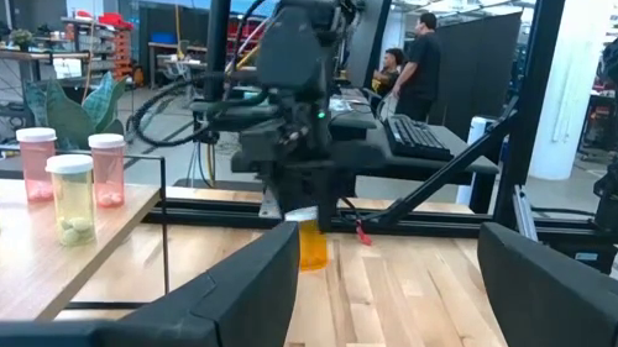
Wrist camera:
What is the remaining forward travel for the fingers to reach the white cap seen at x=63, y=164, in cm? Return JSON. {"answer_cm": 15.8}
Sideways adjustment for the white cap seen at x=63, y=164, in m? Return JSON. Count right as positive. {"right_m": -0.209}
